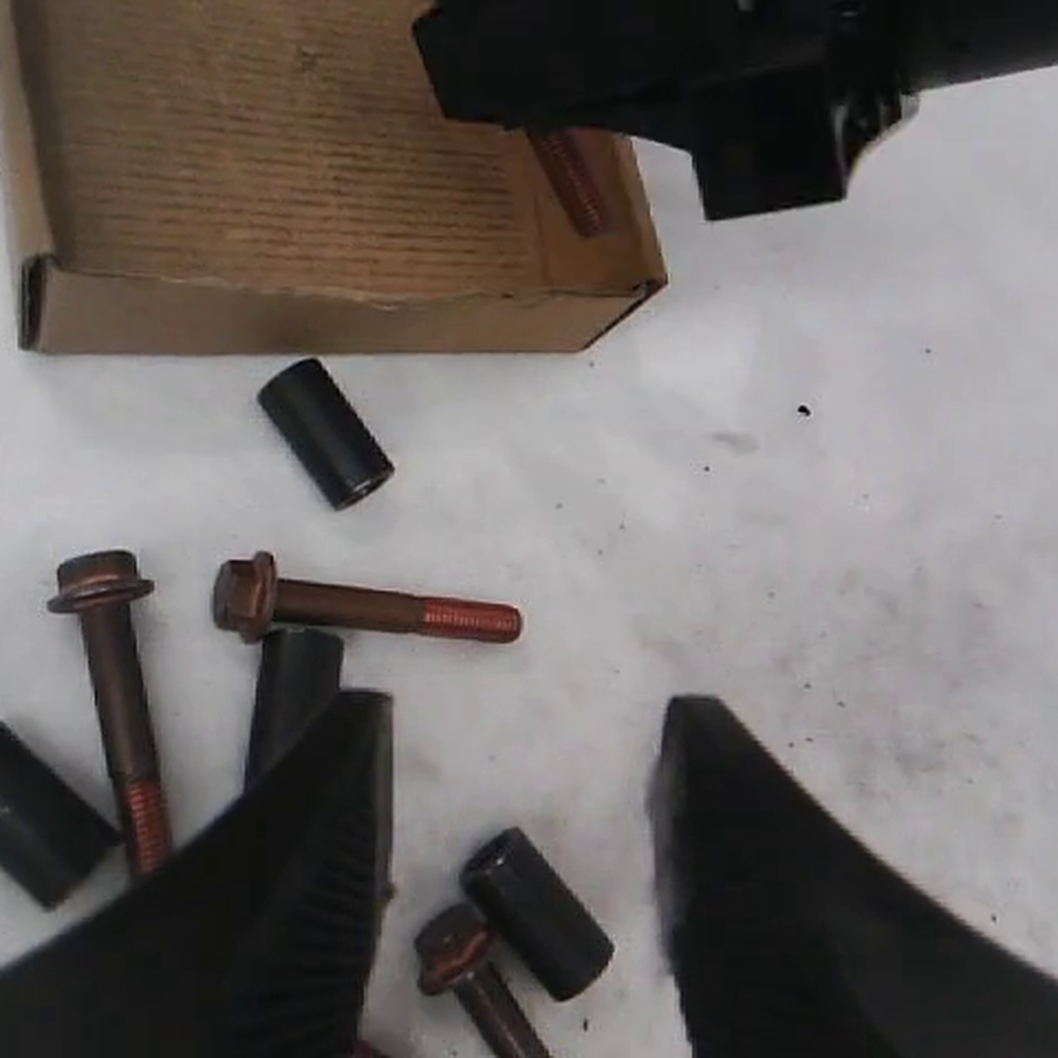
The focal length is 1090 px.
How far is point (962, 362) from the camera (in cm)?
38.9
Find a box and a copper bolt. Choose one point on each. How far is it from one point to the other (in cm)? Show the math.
Box: at (241, 177), depth ≈ 28.6 cm
Copper bolt: at (560, 153), depth ≈ 29.3 cm
Gap across the image ≈ 8.4 cm
Depth gap = 29.3 - 28.6 = 0.7 cm
Straight-line distance = √(gap across the image² + depth gap²) = √(8.4² + 0.7²) = 8.4 cm
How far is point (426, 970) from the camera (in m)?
0.229
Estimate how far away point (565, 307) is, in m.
0.280
